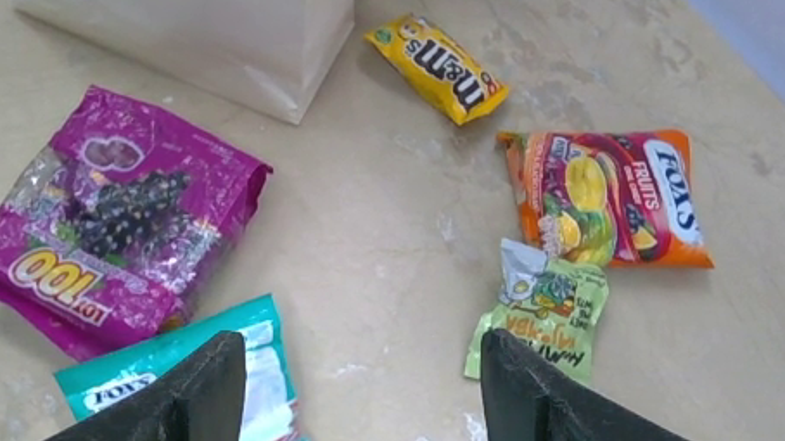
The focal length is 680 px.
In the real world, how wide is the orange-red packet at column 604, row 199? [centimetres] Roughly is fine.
13 cm
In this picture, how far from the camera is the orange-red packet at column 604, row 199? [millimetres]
502 mm
